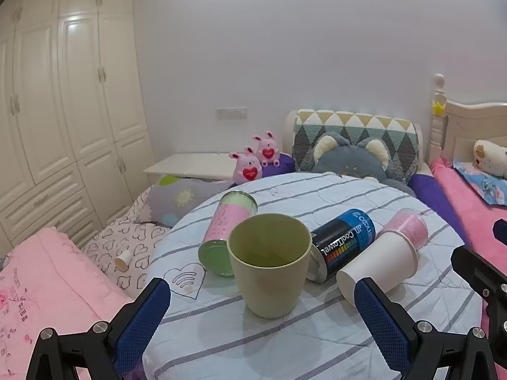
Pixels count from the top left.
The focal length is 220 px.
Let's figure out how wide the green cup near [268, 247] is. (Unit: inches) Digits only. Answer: 2.7
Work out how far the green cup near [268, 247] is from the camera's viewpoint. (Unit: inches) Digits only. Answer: 9.7
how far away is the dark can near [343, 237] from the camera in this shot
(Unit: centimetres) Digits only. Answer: 26.1
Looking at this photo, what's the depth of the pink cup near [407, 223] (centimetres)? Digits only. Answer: 26.6
